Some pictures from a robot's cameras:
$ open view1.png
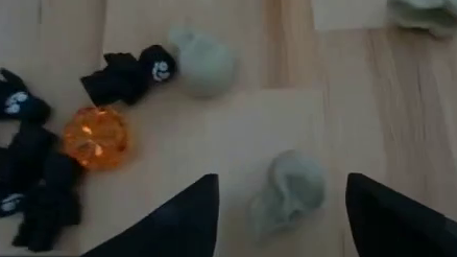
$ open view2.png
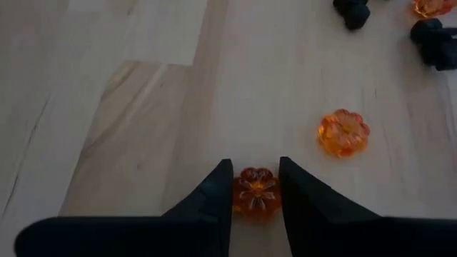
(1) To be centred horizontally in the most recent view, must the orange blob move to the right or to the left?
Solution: Left
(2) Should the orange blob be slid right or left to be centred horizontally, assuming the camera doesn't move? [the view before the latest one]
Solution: Right
